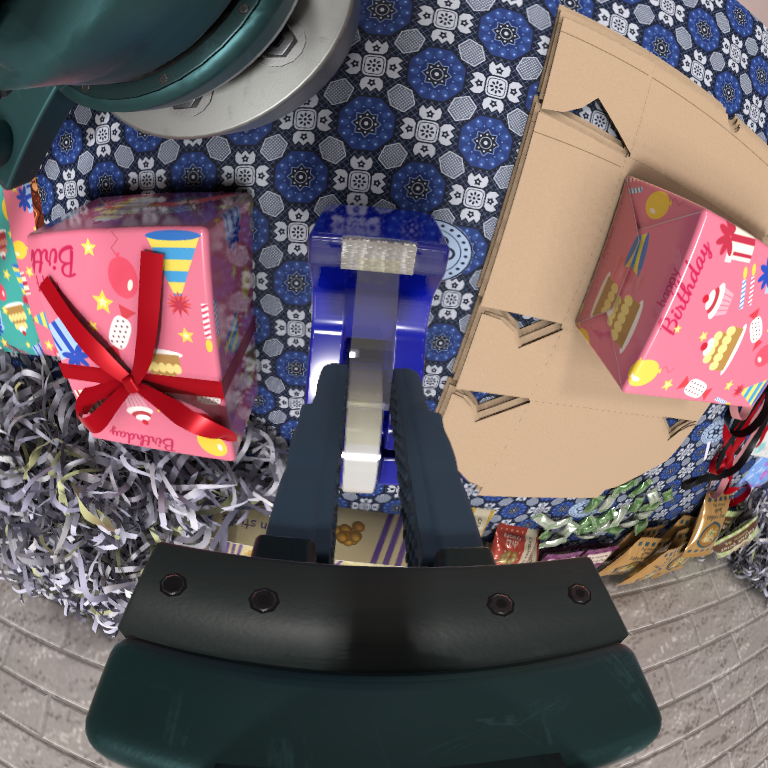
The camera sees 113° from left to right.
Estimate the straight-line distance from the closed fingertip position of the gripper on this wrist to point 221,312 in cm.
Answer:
9.1

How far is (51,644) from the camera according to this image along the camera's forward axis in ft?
1.058

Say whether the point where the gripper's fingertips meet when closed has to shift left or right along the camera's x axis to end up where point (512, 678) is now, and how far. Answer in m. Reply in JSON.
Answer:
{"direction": "right", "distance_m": 0.024}

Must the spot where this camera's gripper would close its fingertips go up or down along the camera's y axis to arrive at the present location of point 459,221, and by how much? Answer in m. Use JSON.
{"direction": "up", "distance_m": 0.102}

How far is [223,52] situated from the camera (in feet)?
0.295

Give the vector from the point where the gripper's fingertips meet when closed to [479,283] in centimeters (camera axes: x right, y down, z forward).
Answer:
(7.1, -6.8, 8.5)

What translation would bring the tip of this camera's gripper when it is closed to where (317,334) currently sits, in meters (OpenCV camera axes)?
(-0.031, -0.028, 0.048)

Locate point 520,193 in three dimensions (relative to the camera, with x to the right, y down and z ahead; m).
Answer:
(0.082, -0.115, 0.207)

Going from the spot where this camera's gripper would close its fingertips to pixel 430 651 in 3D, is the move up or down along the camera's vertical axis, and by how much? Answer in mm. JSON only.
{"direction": "down", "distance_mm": 38}

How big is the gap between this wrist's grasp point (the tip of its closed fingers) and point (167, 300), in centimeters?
11.1

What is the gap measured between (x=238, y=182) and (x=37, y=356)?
282 millimetres

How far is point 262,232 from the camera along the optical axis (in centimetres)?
22.9

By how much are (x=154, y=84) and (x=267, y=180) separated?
11.8 cm

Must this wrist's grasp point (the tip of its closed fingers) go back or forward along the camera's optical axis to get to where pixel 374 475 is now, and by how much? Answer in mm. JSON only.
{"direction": "forward", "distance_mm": 40}

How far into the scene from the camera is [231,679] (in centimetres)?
3.7

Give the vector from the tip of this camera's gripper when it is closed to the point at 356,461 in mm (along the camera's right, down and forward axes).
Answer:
(-8, 41, 36)

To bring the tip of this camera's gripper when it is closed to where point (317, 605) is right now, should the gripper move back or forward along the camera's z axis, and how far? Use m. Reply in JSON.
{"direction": "back", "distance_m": 0.117}

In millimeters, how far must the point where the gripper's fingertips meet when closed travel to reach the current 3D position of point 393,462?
81

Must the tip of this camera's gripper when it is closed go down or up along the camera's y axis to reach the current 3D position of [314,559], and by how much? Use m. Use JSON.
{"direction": "down", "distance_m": 0.034}

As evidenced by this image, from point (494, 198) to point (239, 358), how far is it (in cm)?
19.0
